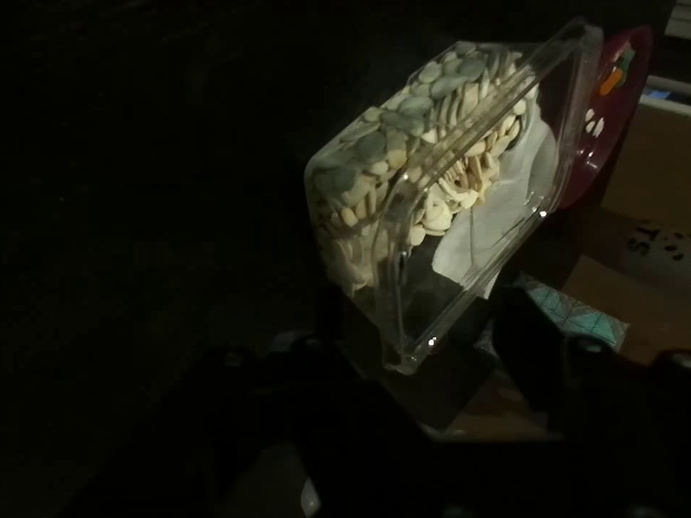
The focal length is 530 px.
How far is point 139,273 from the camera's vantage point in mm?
194

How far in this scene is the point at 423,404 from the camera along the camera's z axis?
581 mm

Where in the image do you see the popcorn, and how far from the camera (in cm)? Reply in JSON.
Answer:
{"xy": [433, 122], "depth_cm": 25.4}

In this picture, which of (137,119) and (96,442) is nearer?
(137,119)

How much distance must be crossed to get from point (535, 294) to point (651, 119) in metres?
0.682

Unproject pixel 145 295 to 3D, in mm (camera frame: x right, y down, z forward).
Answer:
(-77, 14, 200)

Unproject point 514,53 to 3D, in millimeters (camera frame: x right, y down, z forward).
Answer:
(86, -105, 275)

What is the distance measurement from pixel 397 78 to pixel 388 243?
0.104 meters

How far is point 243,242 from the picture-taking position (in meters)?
0.230

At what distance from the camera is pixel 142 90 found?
0.162 meters

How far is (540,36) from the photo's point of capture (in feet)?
1.234

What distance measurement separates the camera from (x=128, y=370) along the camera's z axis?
212mm

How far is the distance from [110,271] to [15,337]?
1.41 inches

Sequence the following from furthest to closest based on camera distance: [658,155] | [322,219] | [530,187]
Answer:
[658,155], [530,187], [322,219]

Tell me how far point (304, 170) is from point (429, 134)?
0.062 meters

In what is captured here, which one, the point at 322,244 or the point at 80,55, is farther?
the point at 322,244

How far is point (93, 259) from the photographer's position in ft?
0.574

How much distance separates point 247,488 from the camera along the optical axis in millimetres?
353
